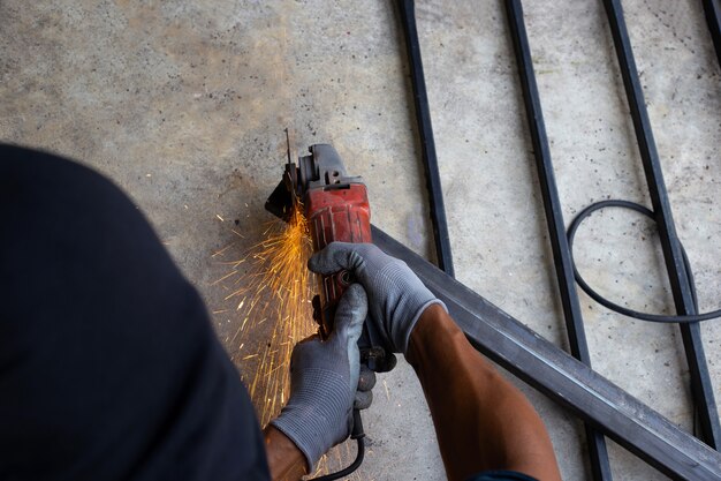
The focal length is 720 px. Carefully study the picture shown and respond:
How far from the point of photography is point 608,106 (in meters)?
2.78

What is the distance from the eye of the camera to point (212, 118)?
8.32 ft

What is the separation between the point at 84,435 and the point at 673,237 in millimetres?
2327

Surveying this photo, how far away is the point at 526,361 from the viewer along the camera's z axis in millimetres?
2260

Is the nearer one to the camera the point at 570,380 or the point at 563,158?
the point at 570,380

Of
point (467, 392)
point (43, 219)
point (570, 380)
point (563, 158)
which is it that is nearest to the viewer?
point (43, 219)

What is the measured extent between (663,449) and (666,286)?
642 millimetres

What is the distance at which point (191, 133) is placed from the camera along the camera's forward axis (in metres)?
2.51

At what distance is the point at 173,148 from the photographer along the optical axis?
2.49m

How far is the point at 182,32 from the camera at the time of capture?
259 cm

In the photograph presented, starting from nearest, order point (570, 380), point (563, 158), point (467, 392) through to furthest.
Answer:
point (467, 392)
point (570, 380)
point (563, 158)

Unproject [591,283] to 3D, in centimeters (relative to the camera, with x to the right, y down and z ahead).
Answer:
(84, 15, 262)

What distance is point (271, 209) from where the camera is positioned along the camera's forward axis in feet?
7.69

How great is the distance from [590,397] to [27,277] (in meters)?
1.97

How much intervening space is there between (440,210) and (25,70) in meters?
1.50

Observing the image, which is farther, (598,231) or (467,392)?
(598,231)

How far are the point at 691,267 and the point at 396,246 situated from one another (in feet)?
3.84

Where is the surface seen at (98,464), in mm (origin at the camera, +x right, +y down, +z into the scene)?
(-246, 210, 682)

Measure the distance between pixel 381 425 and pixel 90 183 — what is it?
182cm

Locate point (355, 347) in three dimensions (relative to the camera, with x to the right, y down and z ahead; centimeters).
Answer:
(-1, 27, 185)

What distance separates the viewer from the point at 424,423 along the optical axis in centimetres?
239

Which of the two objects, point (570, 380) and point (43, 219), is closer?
point (43, 219)

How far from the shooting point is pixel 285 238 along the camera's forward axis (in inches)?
96.4
